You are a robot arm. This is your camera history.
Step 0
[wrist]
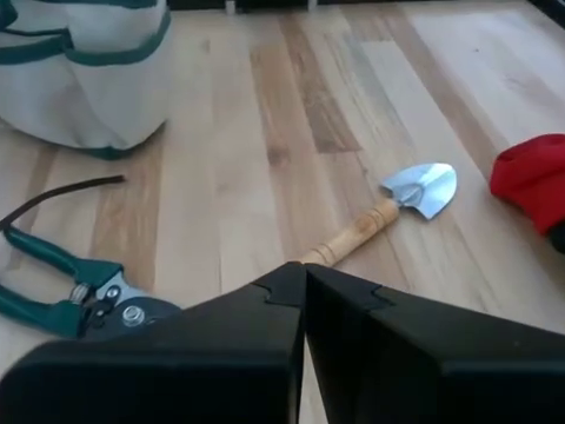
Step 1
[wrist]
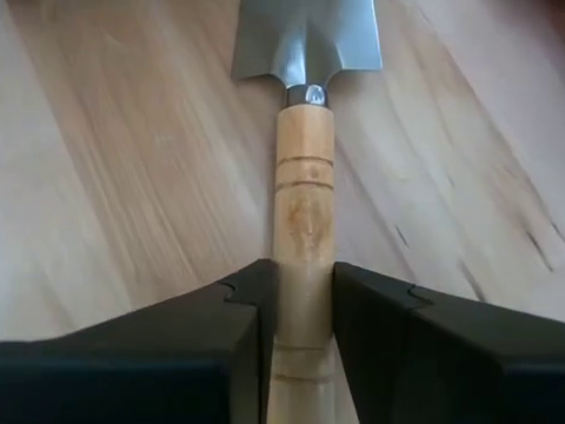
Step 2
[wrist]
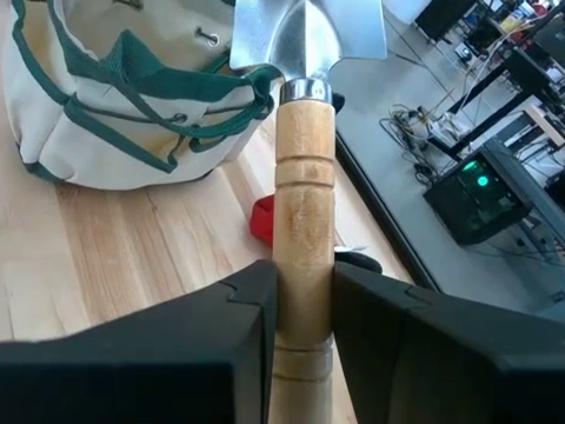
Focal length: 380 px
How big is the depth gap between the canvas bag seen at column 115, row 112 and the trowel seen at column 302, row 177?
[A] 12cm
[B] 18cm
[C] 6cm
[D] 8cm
[A]
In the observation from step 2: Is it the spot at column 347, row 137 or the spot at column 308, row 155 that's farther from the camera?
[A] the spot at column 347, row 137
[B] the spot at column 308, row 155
[A]
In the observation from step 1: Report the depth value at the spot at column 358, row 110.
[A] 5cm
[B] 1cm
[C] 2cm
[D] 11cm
[D]
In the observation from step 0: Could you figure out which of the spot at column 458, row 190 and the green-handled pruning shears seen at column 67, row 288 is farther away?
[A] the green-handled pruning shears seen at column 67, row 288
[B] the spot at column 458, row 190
[B]
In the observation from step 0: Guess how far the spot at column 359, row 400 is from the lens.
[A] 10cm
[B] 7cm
[B]
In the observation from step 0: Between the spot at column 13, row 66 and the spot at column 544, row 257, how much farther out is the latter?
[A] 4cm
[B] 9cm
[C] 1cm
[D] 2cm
[A]
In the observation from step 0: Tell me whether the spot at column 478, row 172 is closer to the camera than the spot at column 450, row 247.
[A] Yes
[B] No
[B]
